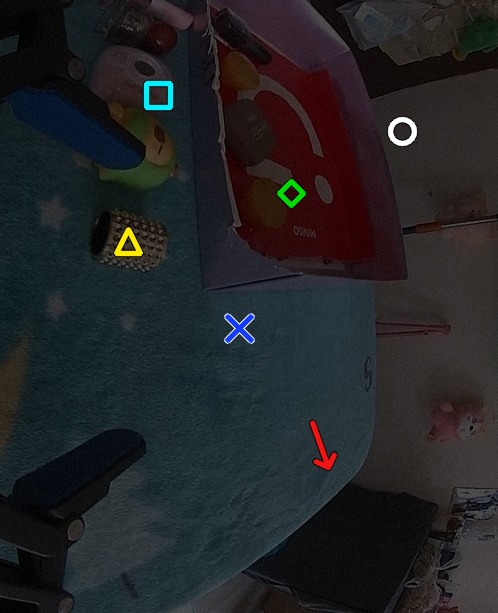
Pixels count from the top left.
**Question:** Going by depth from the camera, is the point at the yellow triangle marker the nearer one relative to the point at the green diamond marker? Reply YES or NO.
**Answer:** YES

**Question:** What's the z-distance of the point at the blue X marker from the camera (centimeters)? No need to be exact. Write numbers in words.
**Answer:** Twenty-one centimetres

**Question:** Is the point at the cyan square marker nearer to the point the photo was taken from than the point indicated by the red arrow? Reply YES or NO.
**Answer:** YES

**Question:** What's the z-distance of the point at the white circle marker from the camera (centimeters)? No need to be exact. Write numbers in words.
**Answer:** One hundred eleven centimetres

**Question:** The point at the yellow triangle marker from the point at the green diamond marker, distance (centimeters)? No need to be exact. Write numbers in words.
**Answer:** Eighteen centimetres

